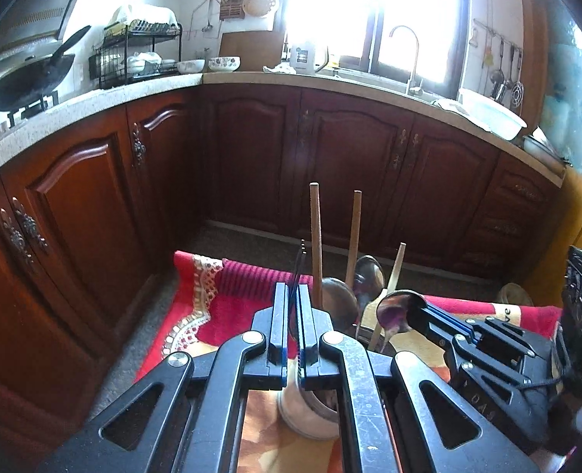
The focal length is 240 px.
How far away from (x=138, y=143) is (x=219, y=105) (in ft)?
1.24

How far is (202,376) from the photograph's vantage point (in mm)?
65

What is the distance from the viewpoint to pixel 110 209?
20.87 inches

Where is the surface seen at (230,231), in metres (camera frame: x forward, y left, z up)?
(1.191, 0.309, 0.026)

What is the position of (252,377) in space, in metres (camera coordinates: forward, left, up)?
(0.068, 0.013, -0.046)

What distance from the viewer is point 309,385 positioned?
0.224ft

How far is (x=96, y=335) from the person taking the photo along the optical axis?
0.50 m

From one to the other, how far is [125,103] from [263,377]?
0.71 meters

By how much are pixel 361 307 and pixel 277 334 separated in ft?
0.37

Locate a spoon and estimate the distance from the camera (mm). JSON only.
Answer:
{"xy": [397, 311], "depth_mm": 160}

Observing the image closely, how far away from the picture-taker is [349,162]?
2.814 feet

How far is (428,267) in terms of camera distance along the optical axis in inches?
42.15

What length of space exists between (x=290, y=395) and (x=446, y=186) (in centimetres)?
95.1

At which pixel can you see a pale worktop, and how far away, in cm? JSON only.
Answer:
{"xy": [254, 77], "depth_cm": 71.4}

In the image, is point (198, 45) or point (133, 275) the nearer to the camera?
point (133, 275)

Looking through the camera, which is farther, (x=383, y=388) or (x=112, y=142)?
(x=112, y=142)

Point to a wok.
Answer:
[29,83]

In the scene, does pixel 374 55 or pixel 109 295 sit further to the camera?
pixel 374 55

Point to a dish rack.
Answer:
(138, 56)

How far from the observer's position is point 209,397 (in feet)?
0.17

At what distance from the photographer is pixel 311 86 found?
700 millimetres
